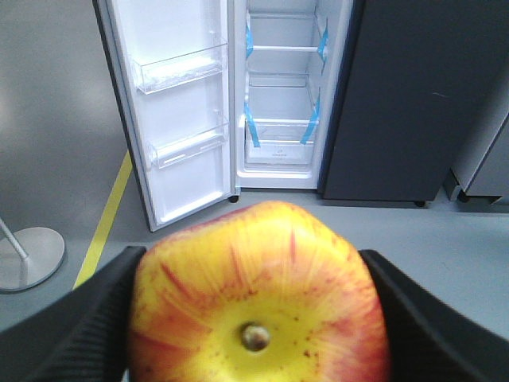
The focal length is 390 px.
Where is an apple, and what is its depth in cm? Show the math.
Pixel: (253, 294)
Endpoints: (134, 291), (376, 291)
Size in pixels = 376 - 134 = 242 px
True size ≈ 6.1 cm
Distance = focal length · true size / size in pixels = 390 · 6.1 / 242 = 9.8 cm
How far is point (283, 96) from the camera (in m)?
1.772
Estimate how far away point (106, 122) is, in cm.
211.3
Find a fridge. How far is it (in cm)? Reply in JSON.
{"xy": [225, 83], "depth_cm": 125.4}
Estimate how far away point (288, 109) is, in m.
1.718
